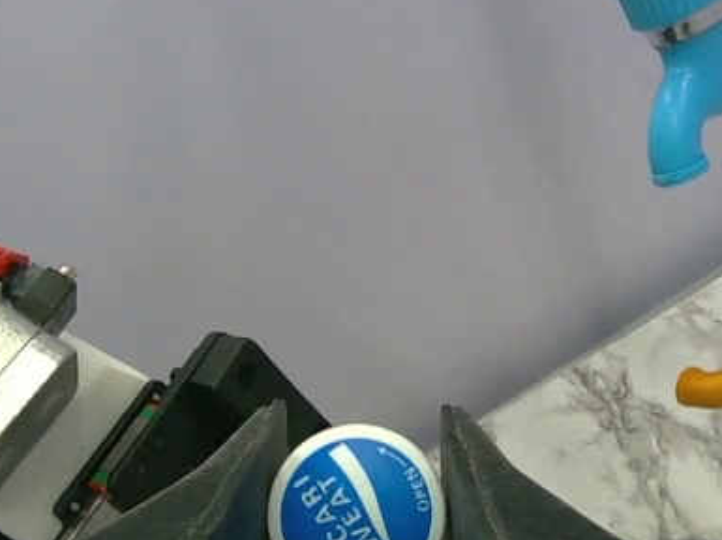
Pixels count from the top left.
Say whether the point at <194, 467> sits closer to the lens than the point at <317, 192> does. Reply YES or NO.
=> YES.
Of the point at <430, 42> and the point at <194, 383>, which has the smaller depth?
=> point at <194, 383>
Depth of the point at <128, 8> from the viewer in cm? Leave out the unit.
=> 51.1
How far away does the point at <379, 17> sit from the point where this was shot in cm? Leave out the unit.
=> 57.0
Estimate, in the real 3D scene, the distance from the point at <194, 383> to the point at <203, 390>. Answer in cm. Leave out the unit.
=> 0.4
I'd like the distance from the camera to the point at <203, 390>. Answer in cm. Leave out the unit.
=> 22.3
